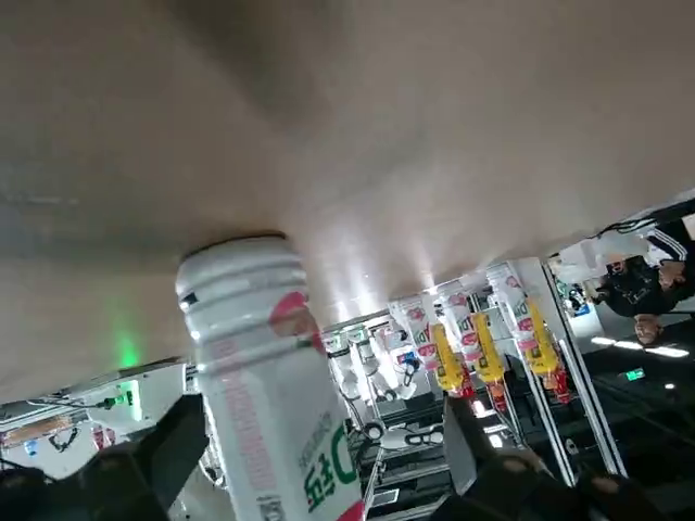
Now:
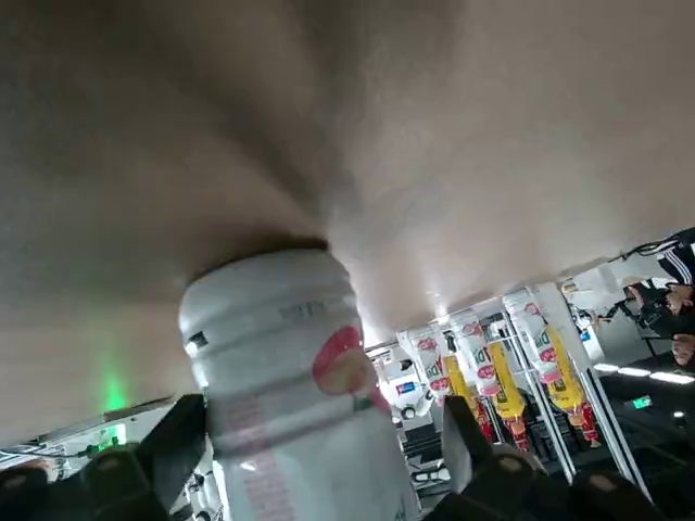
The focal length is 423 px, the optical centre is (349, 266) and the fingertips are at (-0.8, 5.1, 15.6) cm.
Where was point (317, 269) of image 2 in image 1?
[274, 251]
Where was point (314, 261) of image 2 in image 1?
[272, 246]
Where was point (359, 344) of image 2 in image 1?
[305, 305]
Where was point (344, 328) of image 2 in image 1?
[293, 292]
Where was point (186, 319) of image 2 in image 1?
[180, 285]
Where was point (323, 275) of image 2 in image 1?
[278, 255]
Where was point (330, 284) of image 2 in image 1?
[283, 262]
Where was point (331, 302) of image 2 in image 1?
[283, 274]
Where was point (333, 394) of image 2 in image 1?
[282, 336]
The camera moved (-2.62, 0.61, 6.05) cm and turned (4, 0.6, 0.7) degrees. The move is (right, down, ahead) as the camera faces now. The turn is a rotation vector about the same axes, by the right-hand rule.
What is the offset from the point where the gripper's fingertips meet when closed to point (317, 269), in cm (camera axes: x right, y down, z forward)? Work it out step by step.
Same point in image 1: (274, 251)
Lens distortion: small
Corrected for the turn = (274, 251) rotated by (-4, -0.6, -0.7) degrees = (269, 281)
Parallax in x = 269 - 317 = -48 px
Pixels from centre = 269 - 349 = -80 px
Depth = (focal length × move right - pixels from centre × move ahead) / parallax = (423 × (-2.62) - (-80) × 6.05) / (-48) = (-1108.26 - (-484)) / (-48) = -624.26 / (-48) = 13.0 cm
Right of the camera = (x - centre x) × depth / focal length = (317 - 349) × 13.0 / 423 = -1.0 cm
Down from the camera = (y - centre y) × depth / focal length = (269 - 266) × 13.0 / 423 = 0.1 cm
From the fingertips = (right, down, depth) - fingertips = (-1.0, 0.1, 13.0) - (-0.8, 5.1, 15.6) = (-0.2, -5.0, -2.6) cm
Is that point where the fingertips would close? no
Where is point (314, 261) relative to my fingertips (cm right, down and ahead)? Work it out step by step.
Same point in image 1: (272, 246)
Lens distortion: small
Corrected for the turn = (272, 246) rotated by (-4, -0.6, -0.7) degrees = (267, 277)
Parallax in x = 267 - 314 = -47 px
Pixels from centre = 267 - 349 = -82 px
Depth = (focal length × move right - pixels from centre × move ahead) / parallax = (423 × (-2.62) - (-82) × 6.05) / (-47) = (-1108.26 - (-496.1)) / (-47) = -612.16 / (-47) = 13.0 cm
Right of the camera = (x - centre x) × depth / focal length = (314 - 349) × 13.0 / 423 = -1.1 cm
Down from the camera = (y - centre y) × depth / focal length = (261 - 266) × 13.0 / 423 = -0.2 cm
From the fingertips = (right, down, depth) - fingertips = (-1.1, -0.2, 13.0) - (-0.8, 5.1, 15.6) = (-0.3, -5.3, -2.6) cm
Is that point where the fingertips would close? no
